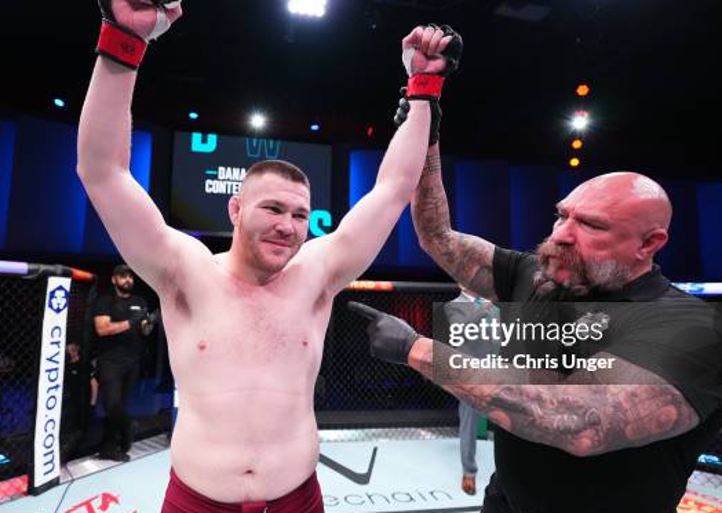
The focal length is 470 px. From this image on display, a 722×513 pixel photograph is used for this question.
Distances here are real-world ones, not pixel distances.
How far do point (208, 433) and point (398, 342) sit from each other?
66cm

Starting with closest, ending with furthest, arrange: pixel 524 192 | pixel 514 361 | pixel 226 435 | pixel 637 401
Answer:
pixel 637 401 → pixel 226 435 → pixel 514 361 → pixel 524 192

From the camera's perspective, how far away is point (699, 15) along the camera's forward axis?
272 inches

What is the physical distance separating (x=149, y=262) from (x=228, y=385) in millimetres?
455

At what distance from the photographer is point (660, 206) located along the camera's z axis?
160 centimetres

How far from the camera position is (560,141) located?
10.2 metres

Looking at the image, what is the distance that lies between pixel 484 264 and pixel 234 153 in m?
7.09

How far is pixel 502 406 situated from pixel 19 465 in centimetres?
442

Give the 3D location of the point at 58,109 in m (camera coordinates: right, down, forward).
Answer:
(-5.36, -2.60, 8.26)

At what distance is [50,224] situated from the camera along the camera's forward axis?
8205 millimetres

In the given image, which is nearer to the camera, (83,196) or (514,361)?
(514,361)

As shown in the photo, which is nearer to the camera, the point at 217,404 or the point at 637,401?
the point at 637,401

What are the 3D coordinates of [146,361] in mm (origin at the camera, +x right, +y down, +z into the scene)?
(-4405, 2160, 9734)

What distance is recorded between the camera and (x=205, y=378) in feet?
4.93

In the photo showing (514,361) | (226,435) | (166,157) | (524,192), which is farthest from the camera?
(524,192)

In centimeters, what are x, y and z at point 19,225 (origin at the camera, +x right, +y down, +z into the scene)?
(-577, -53, 794)

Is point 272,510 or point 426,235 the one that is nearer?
point 272,510

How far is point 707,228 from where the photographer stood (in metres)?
10.6

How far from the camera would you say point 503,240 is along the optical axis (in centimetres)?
985

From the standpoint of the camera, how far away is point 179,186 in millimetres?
8014

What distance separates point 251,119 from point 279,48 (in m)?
1.40

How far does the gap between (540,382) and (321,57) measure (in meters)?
8.30

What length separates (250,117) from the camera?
9.06 meters
